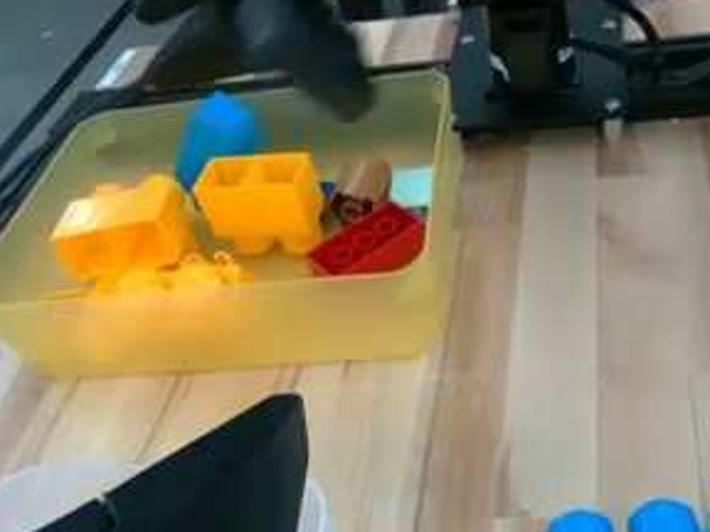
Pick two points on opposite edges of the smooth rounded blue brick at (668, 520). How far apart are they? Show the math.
Real size ~ 2.5 cm
Edge pixels: (629, 523), (695, 518)
Size in the image = sqrt((695 - 629)**2 + (523 - 518)**2) = 66 px
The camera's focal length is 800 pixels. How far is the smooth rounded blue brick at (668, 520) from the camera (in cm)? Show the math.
Depth = focal length * real size / size in the image = 800 * 2.5 / 66 = 30.3 cm
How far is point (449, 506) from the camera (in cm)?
35.7
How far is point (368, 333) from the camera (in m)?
0.410
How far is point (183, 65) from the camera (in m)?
0.338
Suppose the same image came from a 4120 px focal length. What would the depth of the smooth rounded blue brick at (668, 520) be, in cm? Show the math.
Depth = focal length * real size / size in the image = 4120 * 2.5 / 66 = 156.1 cm
